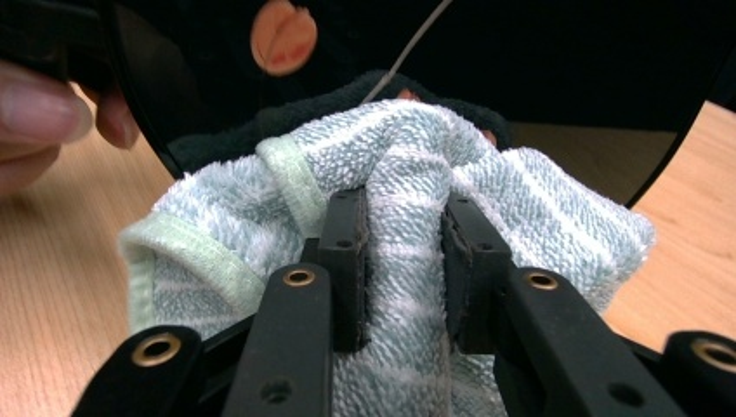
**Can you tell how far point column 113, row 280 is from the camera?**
Approximately 16.1 centimetres.

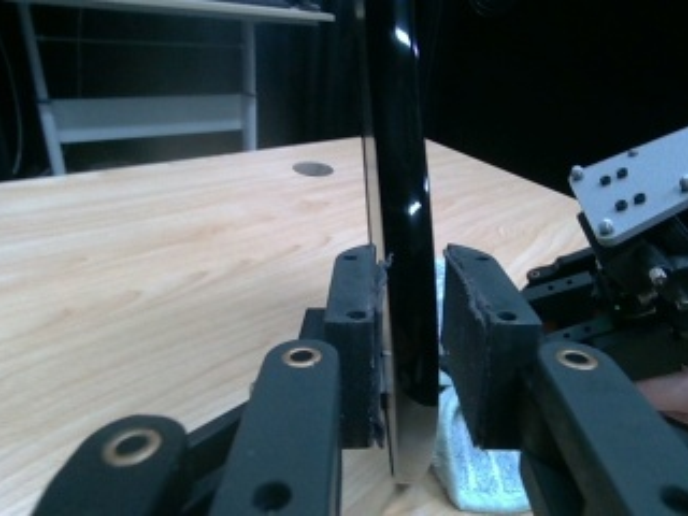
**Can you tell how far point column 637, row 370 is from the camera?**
Approximately 20.2 centimetres.

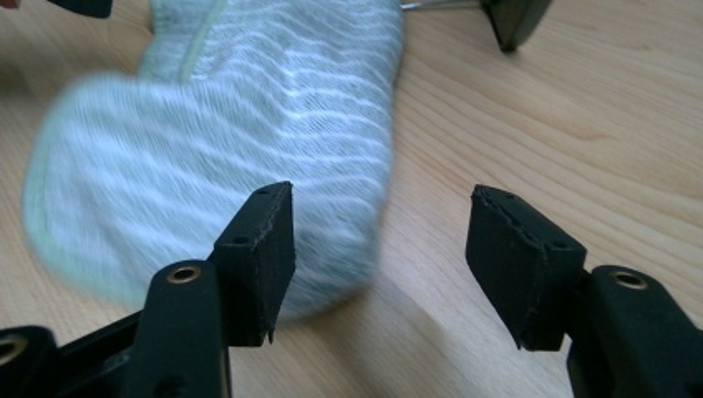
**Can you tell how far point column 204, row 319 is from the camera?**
Approximately 5.5 centimetres.

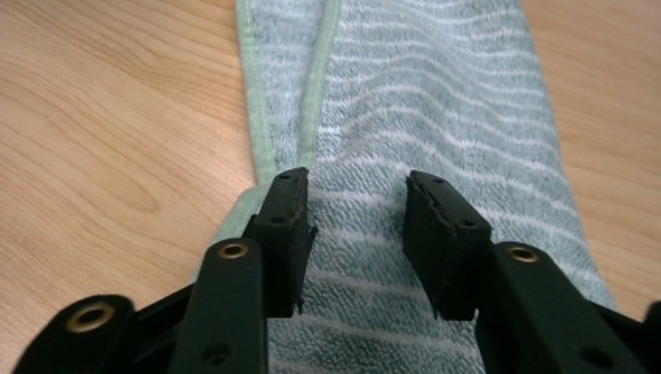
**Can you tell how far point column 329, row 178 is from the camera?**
Approximately 10.1 centimetres.

